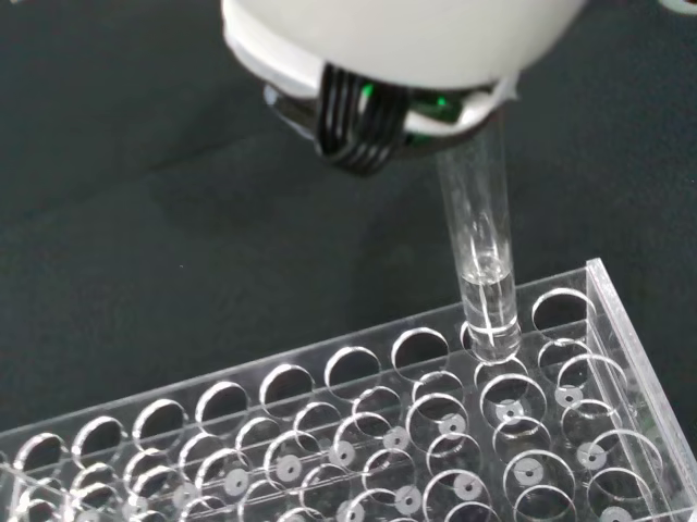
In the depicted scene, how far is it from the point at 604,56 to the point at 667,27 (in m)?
0.038

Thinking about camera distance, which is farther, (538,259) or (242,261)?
(242,261)

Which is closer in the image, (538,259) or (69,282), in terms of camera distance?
(538,259)

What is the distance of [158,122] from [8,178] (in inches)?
4.42

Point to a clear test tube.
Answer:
(477, 244)

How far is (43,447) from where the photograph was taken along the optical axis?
1.082 ft

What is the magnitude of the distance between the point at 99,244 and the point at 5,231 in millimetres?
77

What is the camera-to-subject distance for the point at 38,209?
0.435 meters

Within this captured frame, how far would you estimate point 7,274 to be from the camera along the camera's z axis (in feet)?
1.337

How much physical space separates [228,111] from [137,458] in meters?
0.231

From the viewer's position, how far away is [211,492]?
0.953 feet

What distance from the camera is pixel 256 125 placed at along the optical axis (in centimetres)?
42.4

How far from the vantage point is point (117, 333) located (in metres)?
0.358

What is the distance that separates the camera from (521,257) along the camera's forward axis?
12.49 inches

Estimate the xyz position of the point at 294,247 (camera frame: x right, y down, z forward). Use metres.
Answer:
(-0.031, -0.008, 0.359)

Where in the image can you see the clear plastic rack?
(328,435)

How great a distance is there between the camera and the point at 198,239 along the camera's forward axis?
38.2 centimetres

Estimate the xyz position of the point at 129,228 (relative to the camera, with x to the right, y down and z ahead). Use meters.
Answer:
(-0.134, -0.020, 0.402)

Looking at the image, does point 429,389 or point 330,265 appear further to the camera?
point 330,265
